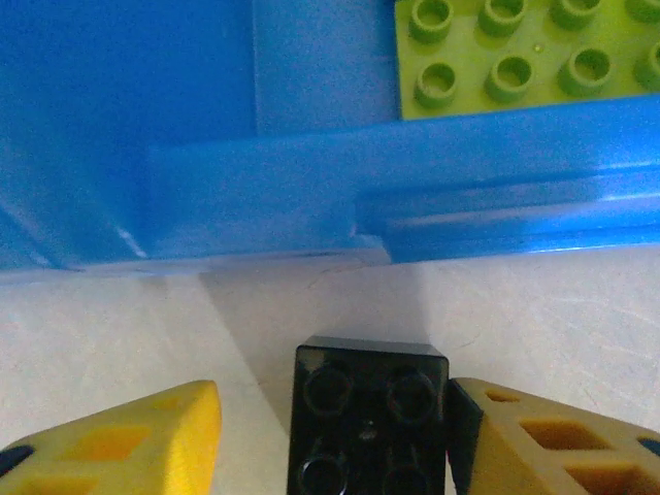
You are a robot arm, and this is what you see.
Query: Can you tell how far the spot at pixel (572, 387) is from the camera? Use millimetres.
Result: About 95 mm.
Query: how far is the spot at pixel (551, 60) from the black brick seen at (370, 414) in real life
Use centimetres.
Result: Roughly 8.6 cm.
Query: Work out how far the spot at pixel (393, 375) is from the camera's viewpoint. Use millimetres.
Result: 80 mm or so.
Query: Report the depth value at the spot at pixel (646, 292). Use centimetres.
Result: Roughly 9.6 cm.
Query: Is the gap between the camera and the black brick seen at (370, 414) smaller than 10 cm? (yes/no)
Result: Yes.
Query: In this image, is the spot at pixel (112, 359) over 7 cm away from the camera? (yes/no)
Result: Yes.
